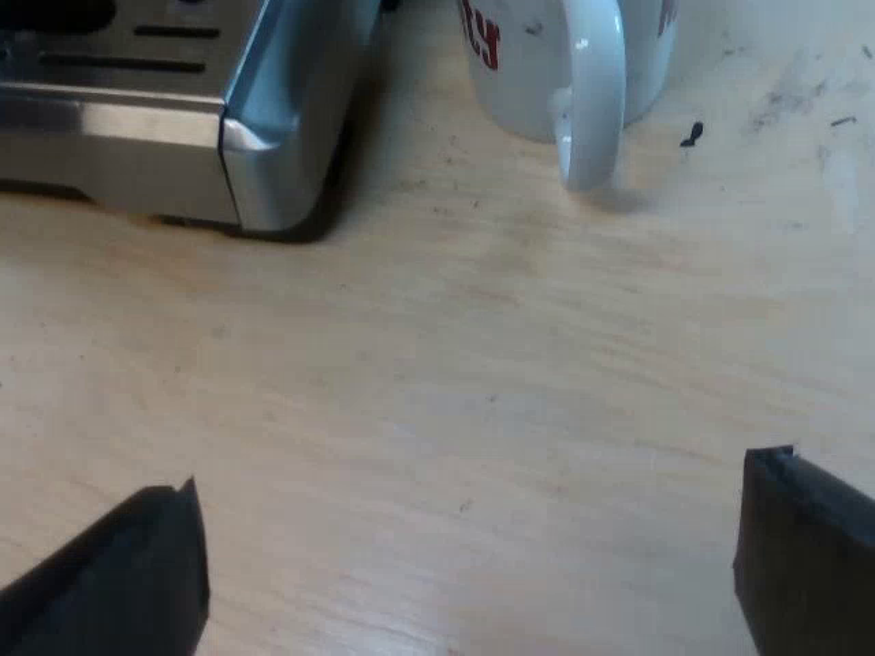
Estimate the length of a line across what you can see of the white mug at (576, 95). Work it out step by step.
Real size ~ 7.0 cm
Endpoints: (477, 95), (656, 95)
Size in pixels = 656 - 477 = 179 px
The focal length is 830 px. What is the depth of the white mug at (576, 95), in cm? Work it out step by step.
Depth = focal length * real size / size in pixels = 830 * 7.0 / 179 = 32.5 cm
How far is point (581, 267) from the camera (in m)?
0.310
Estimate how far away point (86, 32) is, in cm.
31.6
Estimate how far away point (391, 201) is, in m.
0.333
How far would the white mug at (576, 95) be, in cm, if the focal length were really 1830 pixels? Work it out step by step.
Depth = focal length * real size / size in pixels = 1830 * 7.0 / 179 = 71.6 cm
